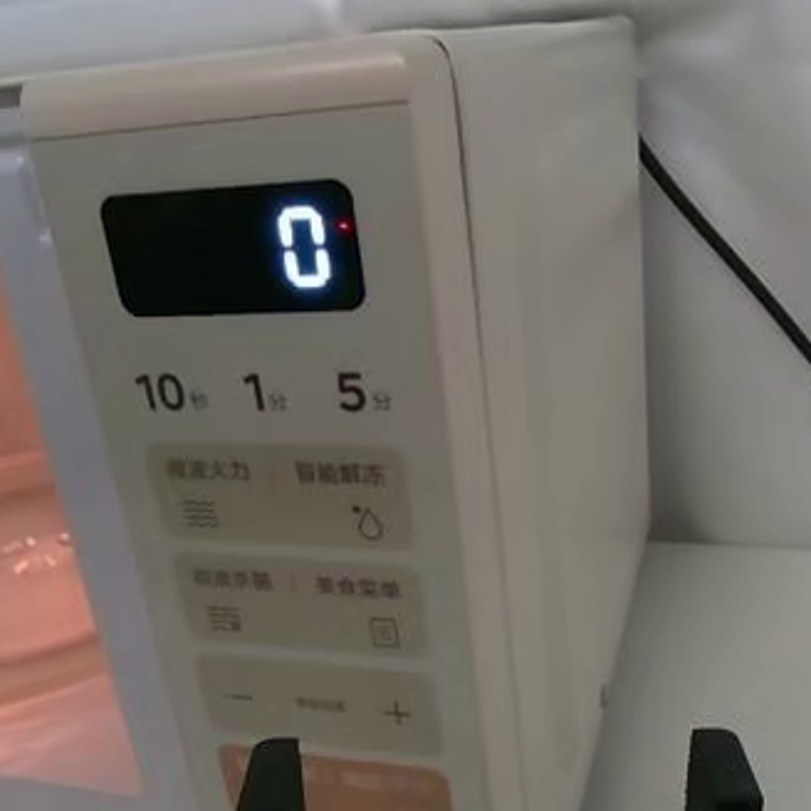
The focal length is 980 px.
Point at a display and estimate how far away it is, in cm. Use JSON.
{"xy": [260, 248], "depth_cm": 18.1}
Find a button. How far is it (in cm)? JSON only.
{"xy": [354, 708], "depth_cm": 21.9}
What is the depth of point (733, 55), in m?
0.407
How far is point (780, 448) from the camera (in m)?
0.481
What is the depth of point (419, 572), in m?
0.200
